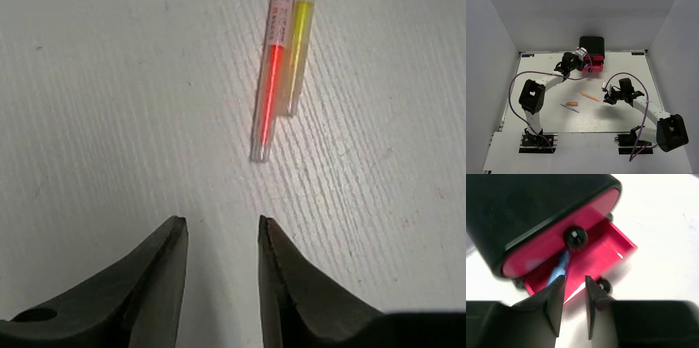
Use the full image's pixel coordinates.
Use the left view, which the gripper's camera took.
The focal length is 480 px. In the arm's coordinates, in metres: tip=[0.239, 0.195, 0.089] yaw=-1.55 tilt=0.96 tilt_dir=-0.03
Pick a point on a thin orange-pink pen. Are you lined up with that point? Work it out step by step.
Thin orange-pink pen: at (281, 21)
Going straight down, the gripper lands at: (216, 223)
Offset right in the image ≈ 0.028 m
Offset up in the image ≈ 0.093 m
Image right, in the arm's axes = (cos(yaw), sin(yaw)) = (cos(-1.55), sin(-1.55)) = (0.021, -1.000)
Image up, in the arm's axes = (-sin(yaw), cos(yaw)) = (1.000, 0.021)
Move = offset right × image right + offset up × image up = 0.028 × (0.021, -1.000) + 0.093 × (1.000, 0.021) = (0.094, -0.026) m
Target = tip + move = (0.239, 0.195) + (0.094, -0.026) = (0.333, 0.169) m
Distance to move = √(0.094² + (-0.026)²) = 0.098 m
Lined up (within 0.02 m)? 0.098 ≥ 0.02, so no
